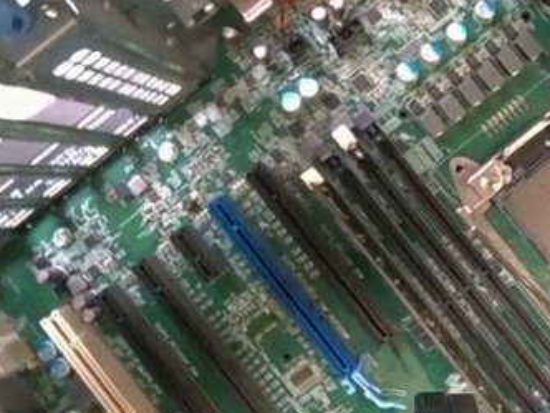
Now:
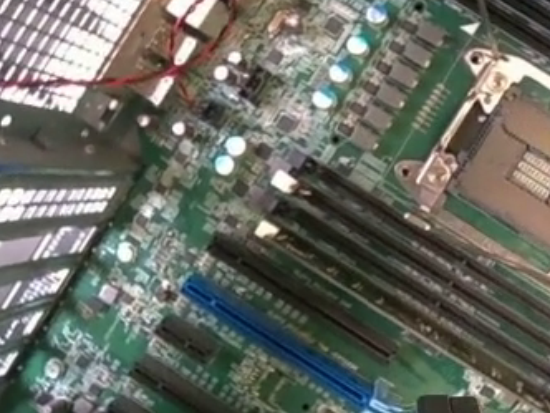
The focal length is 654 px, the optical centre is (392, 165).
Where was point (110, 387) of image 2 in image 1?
[108, 273]
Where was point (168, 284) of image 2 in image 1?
[196, 196]
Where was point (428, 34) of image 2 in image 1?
[526, 45]
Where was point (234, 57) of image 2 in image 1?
[336, 2]
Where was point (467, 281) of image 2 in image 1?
[482, 291]
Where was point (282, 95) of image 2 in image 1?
[367, 54]
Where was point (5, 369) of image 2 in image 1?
[15, 222]
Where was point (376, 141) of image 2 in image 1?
[442, 130]
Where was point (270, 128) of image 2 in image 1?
[345, 82]
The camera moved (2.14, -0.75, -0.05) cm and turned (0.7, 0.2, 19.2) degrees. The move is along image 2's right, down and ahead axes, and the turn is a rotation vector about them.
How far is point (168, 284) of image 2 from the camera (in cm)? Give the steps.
Match in image 1: (196, 196)
Lens distortion: small
Corrected for the turn = (196, 196) rotated by (-0.7, -0.2, -19.2) degrees = (216, 267)
Disparity in x = 216 - 168 = 48 px
Pixels from centre = 216 - 392 = -176 px
Depth = (focal length * move right - pixels from centre * move ahead) / disparity = (654 * 2.14 - (-176) * (-0.05)) / 48 = (1399.56 - 8.8) / 48 = 1390.76 / 48 = 29.0 cm
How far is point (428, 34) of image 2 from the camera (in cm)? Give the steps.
Match in image 1: (526, 45)
Lens distortion: small
Corrected for the turn = (526, 45) rotated by (-0.7, -0.2, -19.2) degrees = (478, 16)
Disparity in x = 478 - 428 = 50 px
Pixels from centre = 478 - 392 = 86 px
Depth = (focal length * move right - pixels from centre * move ahead) / disparity = (654 * 2.14 - 86 * (-0.05)) / 50 = (1399.56 - (-4.3)) / 50 = 1403.86 / 50 = 28.1 cm
